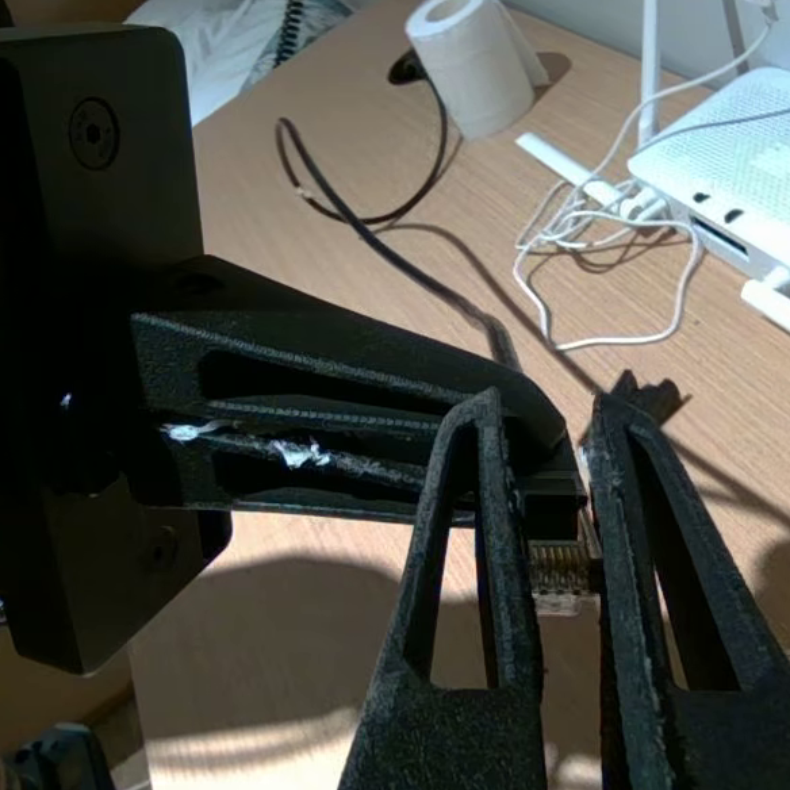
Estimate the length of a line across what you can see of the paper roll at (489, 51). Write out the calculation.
True span ≈ 8.3 cm
Opposite edges: (433, 83), (523, 33)
Span in the image = √((523 - 433)² + (83 - 33)²) = 103 px
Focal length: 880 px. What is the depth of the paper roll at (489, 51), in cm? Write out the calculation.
Distance = focal length · true span / span in the image = 880 · 8.3 / 103 = 70.9 cm
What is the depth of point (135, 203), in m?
0.165
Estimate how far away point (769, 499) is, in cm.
40.9
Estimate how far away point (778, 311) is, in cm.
46.4
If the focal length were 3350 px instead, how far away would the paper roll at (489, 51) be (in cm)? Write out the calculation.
Distance = focal length · true span / span in the image = 3350 · 8.3 / 103 = 270.0 cm
